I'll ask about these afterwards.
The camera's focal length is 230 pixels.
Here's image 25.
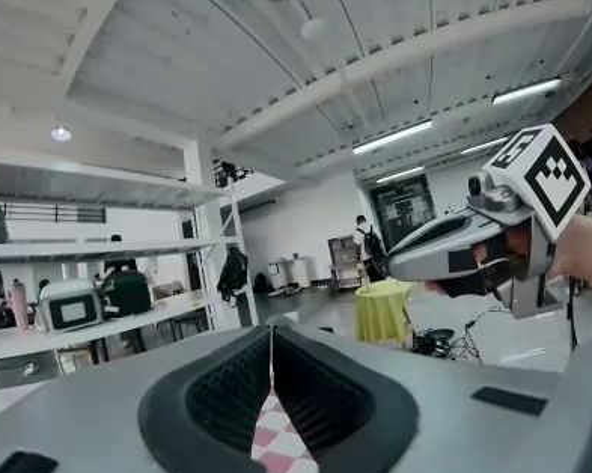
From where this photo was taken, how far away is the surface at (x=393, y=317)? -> about 186 cm
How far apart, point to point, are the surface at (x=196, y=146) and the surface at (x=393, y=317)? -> about 259 cm
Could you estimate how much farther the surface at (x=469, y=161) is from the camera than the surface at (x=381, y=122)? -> about 198 cm
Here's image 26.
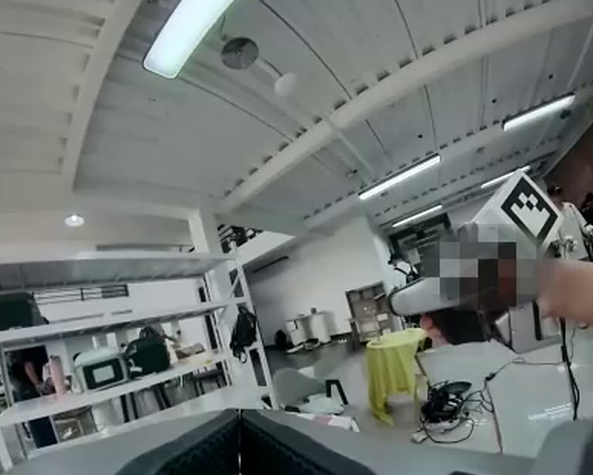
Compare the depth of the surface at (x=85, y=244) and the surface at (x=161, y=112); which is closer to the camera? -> the surface at (x=161, y=112)
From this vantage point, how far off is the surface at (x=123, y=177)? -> about 193 cm
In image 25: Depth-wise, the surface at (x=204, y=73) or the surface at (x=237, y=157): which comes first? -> the surface at (x=204, y=73)
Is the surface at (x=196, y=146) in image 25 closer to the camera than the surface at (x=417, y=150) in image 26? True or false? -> true
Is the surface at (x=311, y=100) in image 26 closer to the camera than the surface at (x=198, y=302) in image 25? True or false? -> false
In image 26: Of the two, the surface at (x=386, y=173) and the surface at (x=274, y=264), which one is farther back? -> the surface at (x=274, y=264)
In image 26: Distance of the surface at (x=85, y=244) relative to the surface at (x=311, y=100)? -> about 683 cm
